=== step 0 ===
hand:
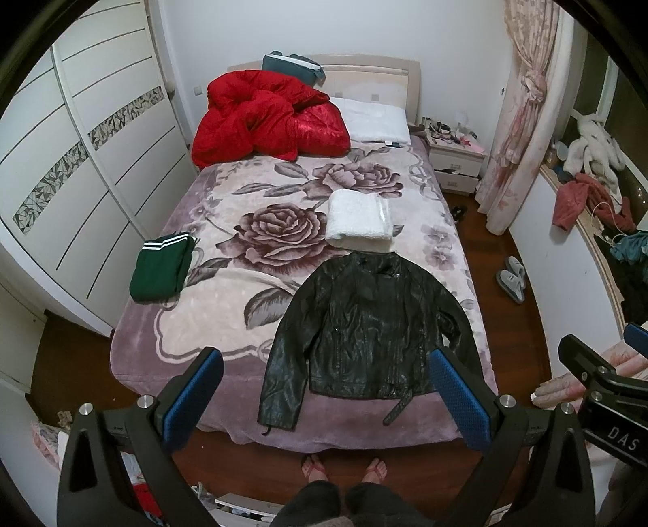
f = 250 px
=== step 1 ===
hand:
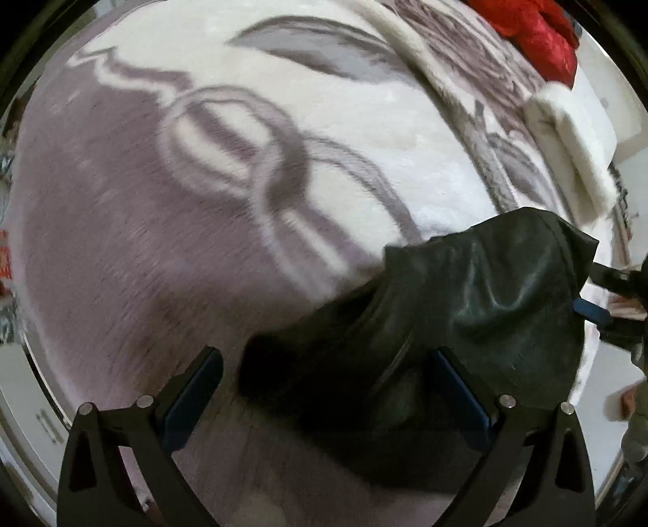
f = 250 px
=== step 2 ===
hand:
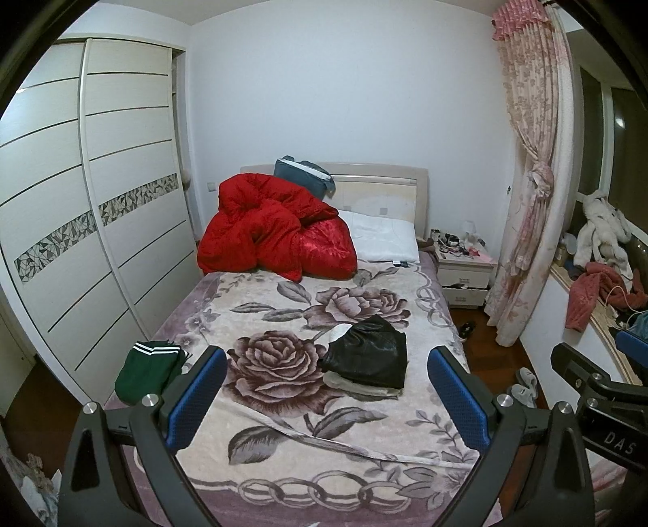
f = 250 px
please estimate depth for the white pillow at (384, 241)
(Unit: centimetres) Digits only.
160.2
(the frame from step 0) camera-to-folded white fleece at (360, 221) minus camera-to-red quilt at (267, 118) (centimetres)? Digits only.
-28.1
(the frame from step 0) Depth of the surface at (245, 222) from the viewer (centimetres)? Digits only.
103.6
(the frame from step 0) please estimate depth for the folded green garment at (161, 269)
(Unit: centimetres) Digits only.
84.7
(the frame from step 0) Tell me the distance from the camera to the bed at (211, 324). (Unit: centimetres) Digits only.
76.5
